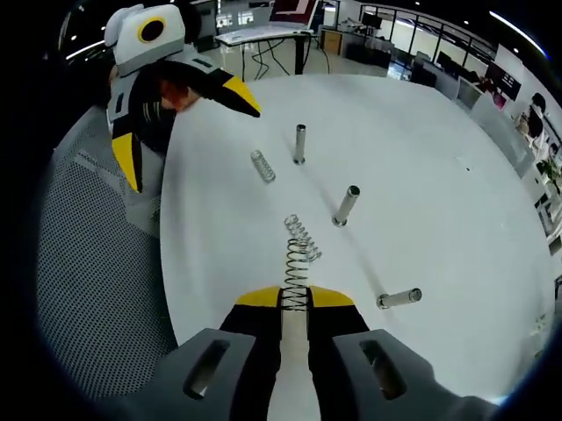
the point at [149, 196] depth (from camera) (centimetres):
23
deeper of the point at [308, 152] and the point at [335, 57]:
point at [335, 57]
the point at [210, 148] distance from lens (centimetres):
28
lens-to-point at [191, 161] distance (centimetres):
26
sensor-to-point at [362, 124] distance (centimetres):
32
